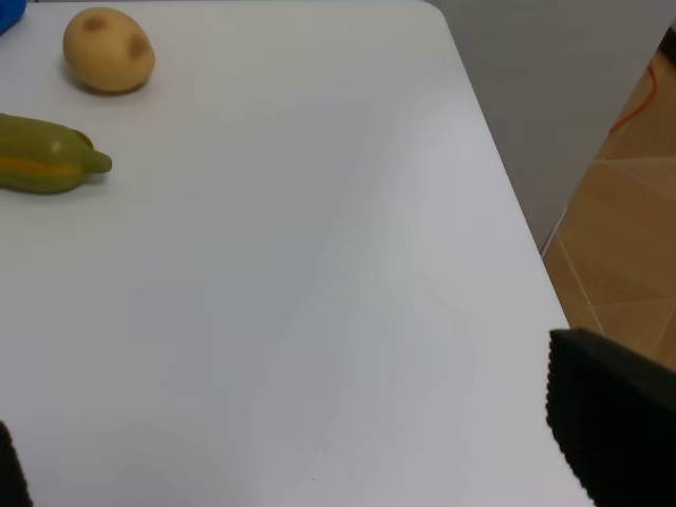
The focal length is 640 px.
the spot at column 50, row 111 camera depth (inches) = 19
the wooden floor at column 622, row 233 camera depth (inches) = 58
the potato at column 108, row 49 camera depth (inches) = 19
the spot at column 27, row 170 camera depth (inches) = 17
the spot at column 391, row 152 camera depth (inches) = 19
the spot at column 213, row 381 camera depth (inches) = 14
